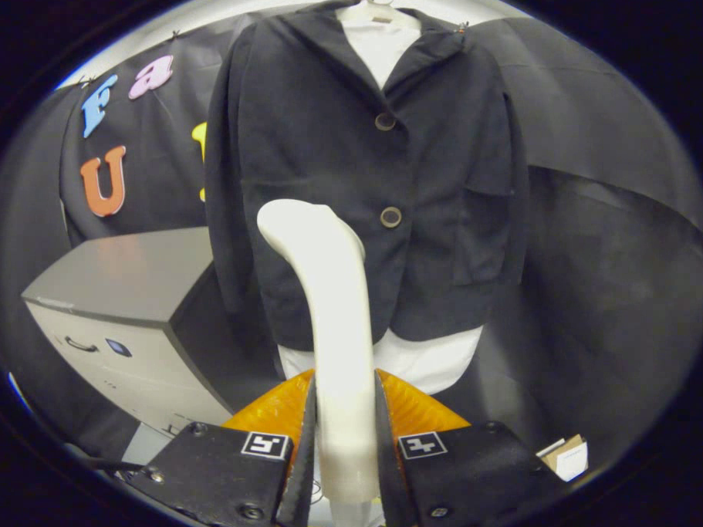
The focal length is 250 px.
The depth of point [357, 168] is 25 cm.
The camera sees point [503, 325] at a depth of 70 cm.
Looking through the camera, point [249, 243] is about 30 cm away.
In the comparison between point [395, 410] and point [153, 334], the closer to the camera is point [395, 410].
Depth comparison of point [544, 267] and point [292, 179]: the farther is point [544, 267].
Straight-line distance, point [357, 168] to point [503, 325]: 77 cm.
